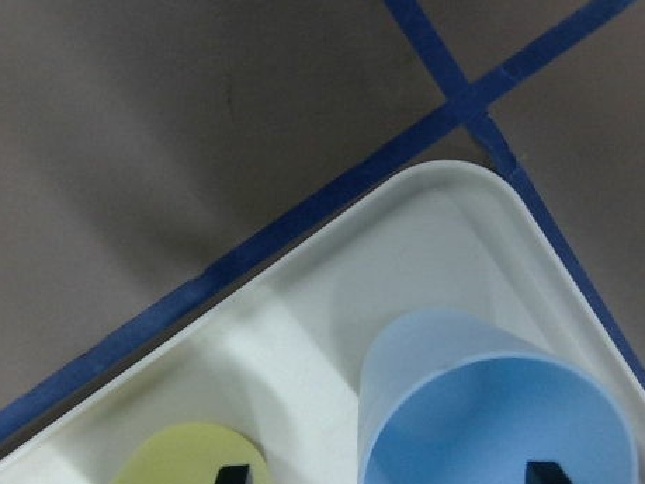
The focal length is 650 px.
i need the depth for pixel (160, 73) I'd say 23.1 centimeters.
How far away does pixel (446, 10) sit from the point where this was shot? I'd say 23.5 centimeters.
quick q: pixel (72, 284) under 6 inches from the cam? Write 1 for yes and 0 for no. 0
